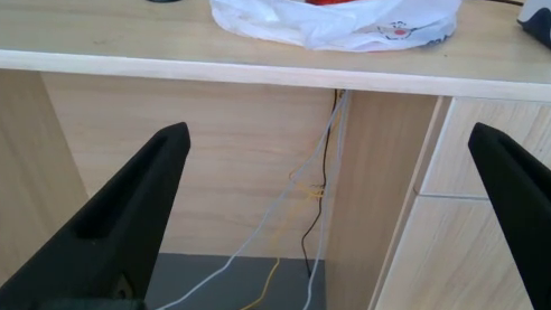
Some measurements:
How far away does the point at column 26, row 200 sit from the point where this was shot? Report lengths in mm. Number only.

886

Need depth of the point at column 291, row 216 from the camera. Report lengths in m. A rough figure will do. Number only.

1.12

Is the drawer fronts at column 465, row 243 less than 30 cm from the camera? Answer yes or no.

no

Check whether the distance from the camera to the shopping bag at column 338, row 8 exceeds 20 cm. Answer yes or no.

yes

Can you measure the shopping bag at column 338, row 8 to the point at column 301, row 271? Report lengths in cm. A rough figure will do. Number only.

101

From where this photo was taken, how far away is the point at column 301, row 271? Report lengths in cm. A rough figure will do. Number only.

119

